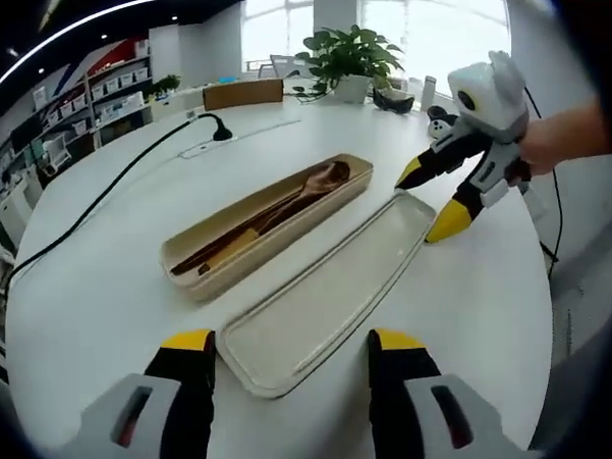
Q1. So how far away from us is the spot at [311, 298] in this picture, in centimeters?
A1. 14.8 cm

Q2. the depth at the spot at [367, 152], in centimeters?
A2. 35.4 cm

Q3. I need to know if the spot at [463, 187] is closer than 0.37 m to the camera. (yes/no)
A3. Yes

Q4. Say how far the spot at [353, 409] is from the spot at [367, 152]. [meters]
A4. 0.366 m

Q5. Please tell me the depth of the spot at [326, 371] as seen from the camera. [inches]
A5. 4.4 in

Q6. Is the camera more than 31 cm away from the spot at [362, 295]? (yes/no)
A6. No

